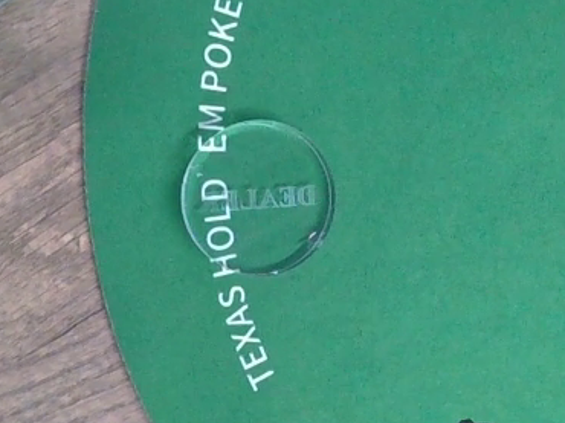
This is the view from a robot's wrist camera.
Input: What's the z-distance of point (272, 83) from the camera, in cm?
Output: ~24.1cm.
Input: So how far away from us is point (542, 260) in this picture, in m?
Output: ~0.275m.
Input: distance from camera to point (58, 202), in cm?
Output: ~22.0cm.
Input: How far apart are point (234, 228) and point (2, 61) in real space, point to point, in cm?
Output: ~10.7cm.
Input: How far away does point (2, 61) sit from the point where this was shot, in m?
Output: ~0.215m.
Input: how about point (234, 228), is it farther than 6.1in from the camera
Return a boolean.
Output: True
